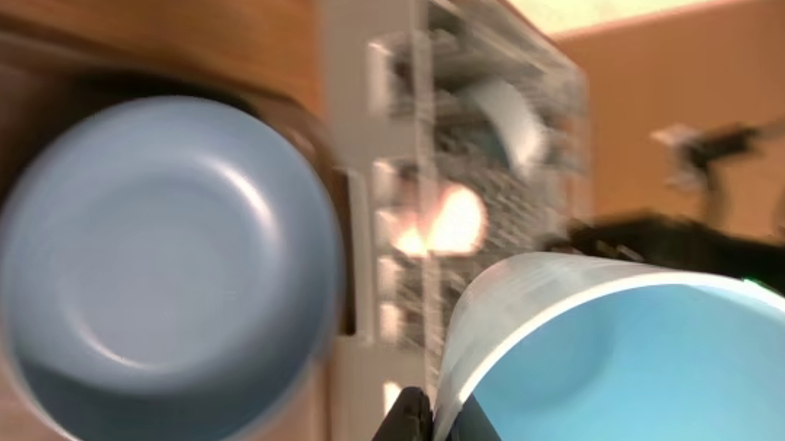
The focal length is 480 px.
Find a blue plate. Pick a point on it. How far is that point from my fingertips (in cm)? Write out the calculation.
Where the fingertips would meet: at (425, 411), depth ≈ 9.5 cm
Blue plate: at (166, 262), depth ≈ 29.5 cm
Ahead = object depth - fingertip depth = 29.5 - 9.5 = 20.0 cm
Right of the fingertips ≈ -16.5 cm
Down from the fingertips ≈ -2.2 cm
Straight-line distance = √(ahead² + right² + down²) = √(20.0² + (-16.5)² + (-2.2)²) = 26.0 cm
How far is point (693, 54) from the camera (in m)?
0.804
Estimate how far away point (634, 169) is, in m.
0.858
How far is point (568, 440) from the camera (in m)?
0.140
